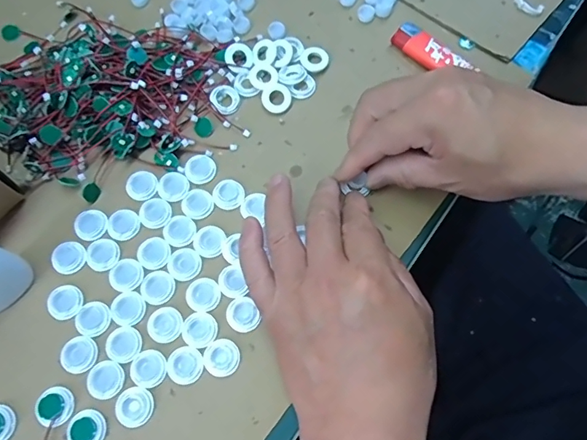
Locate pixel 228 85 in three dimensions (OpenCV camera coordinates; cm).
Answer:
(-5.1, -10.7, 36.4)

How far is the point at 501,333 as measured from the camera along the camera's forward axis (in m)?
0.446

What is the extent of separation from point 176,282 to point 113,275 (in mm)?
44

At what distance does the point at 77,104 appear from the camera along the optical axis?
0.340 metres

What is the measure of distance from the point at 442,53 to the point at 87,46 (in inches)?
11.02

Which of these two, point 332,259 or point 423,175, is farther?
point 423,175

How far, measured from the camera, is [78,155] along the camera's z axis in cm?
34.3

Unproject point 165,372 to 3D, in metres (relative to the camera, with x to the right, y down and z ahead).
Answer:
(-0.081, 0.097, 0.291)

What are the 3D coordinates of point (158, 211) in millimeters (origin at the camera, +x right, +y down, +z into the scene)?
(-97, -6, 330)

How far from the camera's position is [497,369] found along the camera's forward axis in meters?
0.426

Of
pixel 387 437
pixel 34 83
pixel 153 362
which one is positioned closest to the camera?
pixel 387 437

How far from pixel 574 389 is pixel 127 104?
44.7 cm

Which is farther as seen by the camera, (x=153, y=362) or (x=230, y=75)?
(x=230, y=75)

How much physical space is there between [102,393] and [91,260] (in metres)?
0.089

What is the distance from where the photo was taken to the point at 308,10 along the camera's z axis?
0.396 meters

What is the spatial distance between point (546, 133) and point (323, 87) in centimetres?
17.3

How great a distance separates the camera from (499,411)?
40.4 centimetres

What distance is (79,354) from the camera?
0.295 meters

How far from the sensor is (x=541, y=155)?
255 millimetres

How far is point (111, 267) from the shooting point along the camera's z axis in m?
0.316

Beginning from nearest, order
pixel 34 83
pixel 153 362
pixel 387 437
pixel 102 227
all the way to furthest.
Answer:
pixel 387 437 → pixel 153 362 → pixel 102 227 → pixel 34 83

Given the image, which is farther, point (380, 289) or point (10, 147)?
point (10, 147)

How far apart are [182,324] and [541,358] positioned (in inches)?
13.16
